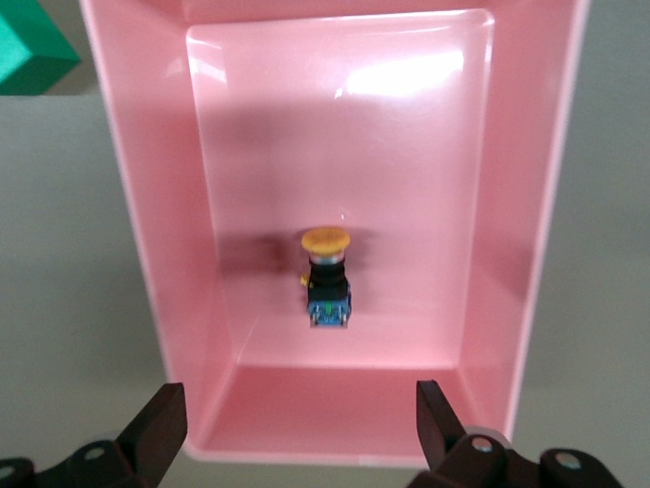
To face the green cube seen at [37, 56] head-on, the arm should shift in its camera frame up.
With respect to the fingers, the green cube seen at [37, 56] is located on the left.
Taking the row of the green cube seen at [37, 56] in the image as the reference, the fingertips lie below it.
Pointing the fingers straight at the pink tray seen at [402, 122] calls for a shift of 0.068 m right and 0.136 m up.
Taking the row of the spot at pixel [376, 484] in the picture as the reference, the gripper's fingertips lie above it.
